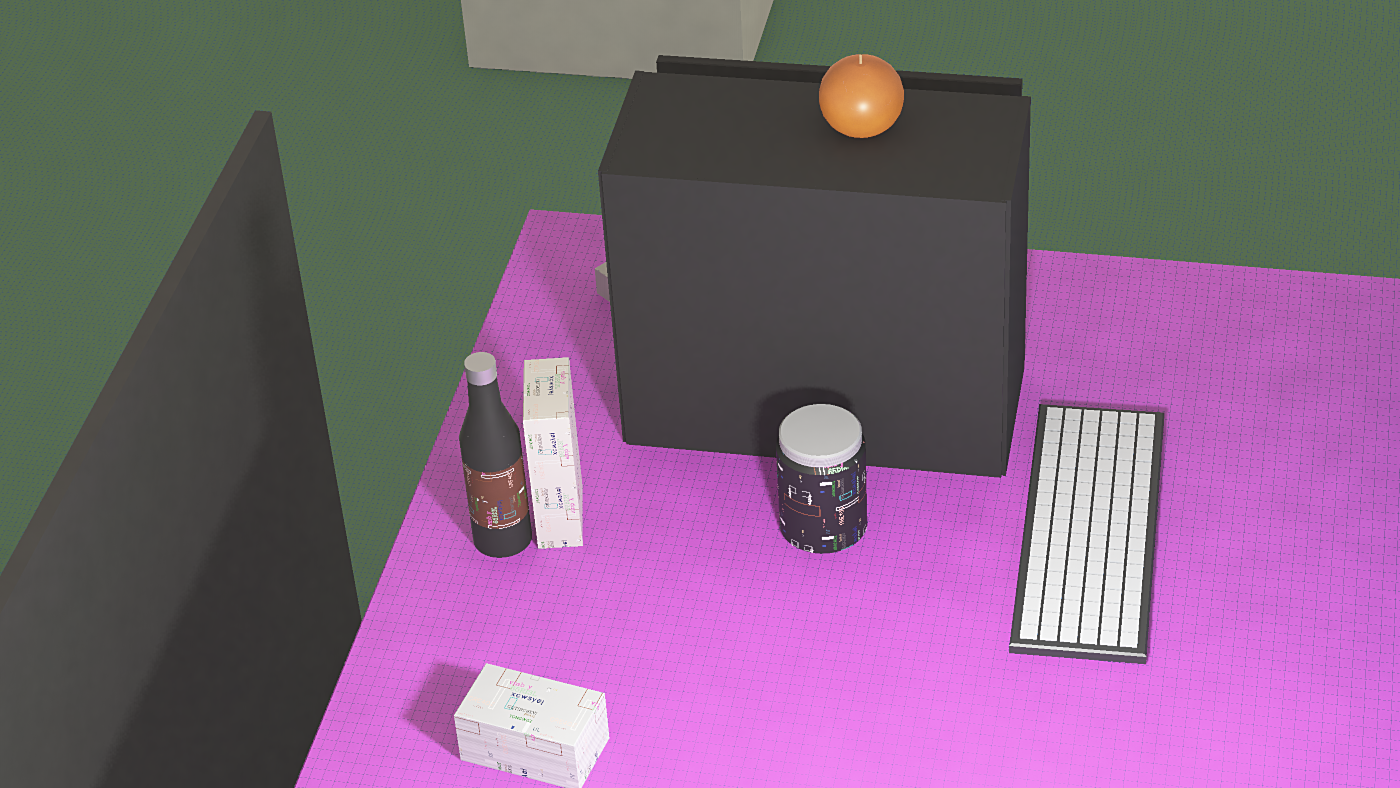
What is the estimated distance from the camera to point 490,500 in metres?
2.916

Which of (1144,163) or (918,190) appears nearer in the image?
(918,190)

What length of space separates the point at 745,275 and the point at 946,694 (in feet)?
1.508

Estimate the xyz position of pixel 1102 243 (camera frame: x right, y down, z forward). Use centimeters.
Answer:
(61.3, -22.9, 449.0)

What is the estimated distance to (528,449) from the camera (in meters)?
2.887

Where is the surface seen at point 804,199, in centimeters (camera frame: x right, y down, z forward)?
(10.1, -18.7, 283.7)

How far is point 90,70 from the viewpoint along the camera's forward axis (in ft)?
16.421

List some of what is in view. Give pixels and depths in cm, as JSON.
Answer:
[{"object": "keyboard", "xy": [1089, 535], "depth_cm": 292.6}, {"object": "box", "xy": [553, 452], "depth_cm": 289.1}]

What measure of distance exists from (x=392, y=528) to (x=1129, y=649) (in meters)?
1.529

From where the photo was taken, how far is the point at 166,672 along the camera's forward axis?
127.62 inches

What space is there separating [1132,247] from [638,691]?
188.2cm

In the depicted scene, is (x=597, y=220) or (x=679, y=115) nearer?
(x=679, y=115)

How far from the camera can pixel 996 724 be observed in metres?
2.756

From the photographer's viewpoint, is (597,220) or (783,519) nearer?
(783,519)

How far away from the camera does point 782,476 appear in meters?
2.902

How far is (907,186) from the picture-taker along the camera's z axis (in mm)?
2822

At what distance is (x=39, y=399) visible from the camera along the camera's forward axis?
4339 mm

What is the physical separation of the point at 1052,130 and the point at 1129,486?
6.001 ft
